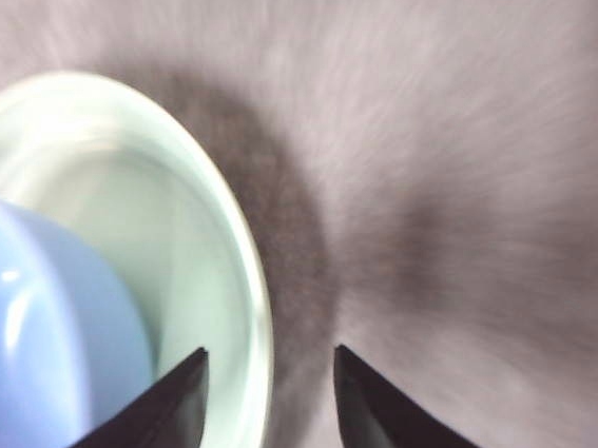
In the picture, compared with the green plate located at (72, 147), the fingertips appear lower.
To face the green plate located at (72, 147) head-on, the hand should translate 3.5 in left and 1.4 in up.
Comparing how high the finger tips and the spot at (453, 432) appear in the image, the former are higher.
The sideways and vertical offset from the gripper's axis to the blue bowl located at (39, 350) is 4.0 in left and 1.8 in down.
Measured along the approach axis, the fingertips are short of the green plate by 4.5 in.
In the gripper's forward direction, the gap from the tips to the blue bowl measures 2.9 in.
